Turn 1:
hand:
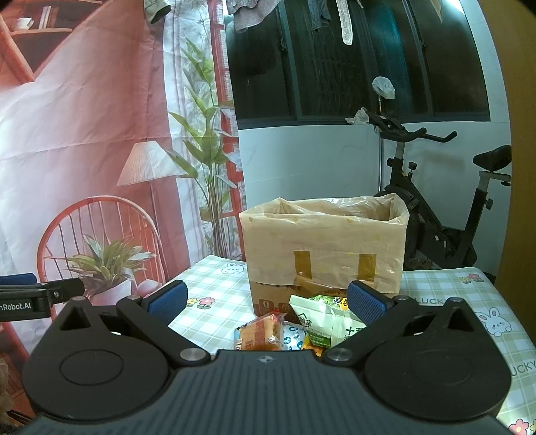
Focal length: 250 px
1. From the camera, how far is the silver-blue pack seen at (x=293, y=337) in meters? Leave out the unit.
0.399
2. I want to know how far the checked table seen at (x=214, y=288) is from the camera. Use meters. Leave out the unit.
0.659
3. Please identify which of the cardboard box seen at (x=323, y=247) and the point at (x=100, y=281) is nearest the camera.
cardboard box seen at (x=323, y=247)
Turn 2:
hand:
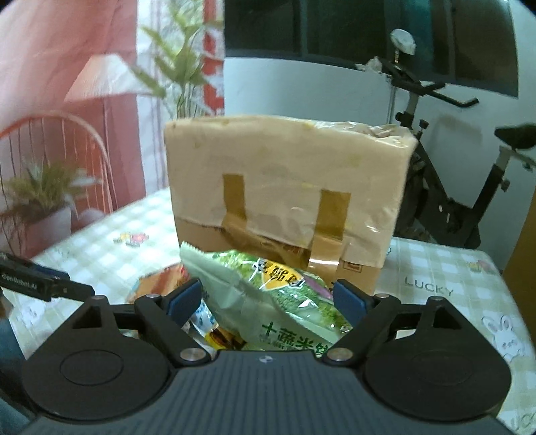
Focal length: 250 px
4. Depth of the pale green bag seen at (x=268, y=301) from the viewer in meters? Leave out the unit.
0.165
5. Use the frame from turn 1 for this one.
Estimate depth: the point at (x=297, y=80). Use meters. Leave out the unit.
1.511
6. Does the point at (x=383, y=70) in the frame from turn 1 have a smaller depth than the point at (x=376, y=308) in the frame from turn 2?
No.
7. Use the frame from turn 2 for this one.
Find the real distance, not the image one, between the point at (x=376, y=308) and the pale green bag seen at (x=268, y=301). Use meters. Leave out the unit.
0.096
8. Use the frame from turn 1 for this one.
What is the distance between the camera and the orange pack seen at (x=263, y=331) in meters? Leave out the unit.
0.382
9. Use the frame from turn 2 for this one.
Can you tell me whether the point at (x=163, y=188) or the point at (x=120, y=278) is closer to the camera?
point at (x=120, y=278)
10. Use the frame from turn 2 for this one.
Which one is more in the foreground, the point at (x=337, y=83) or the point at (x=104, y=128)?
point at (x=104, y=128)
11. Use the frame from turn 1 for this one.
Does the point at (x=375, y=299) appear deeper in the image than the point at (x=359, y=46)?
No.
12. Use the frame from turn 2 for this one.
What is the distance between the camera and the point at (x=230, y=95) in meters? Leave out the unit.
1.110
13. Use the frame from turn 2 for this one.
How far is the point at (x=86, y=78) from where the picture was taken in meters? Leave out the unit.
0.419
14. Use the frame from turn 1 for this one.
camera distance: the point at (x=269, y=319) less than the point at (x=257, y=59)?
Yes.
